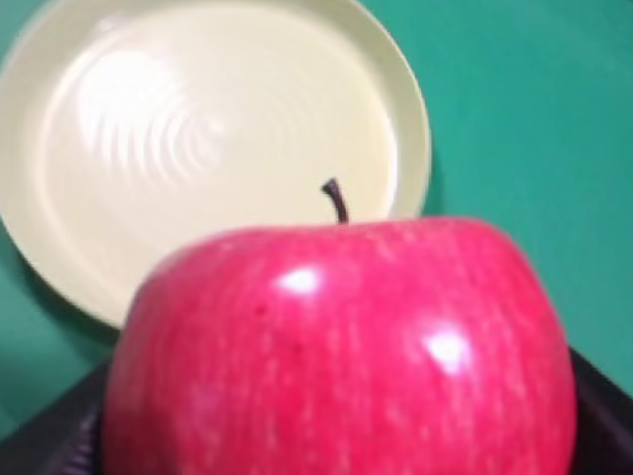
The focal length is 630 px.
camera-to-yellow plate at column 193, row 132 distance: 11.2 inches
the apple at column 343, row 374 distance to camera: 2.8 inches
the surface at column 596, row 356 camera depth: 10.5 inches
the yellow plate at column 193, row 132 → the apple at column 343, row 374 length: 9.0 inches
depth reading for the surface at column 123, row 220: 10.4 inches
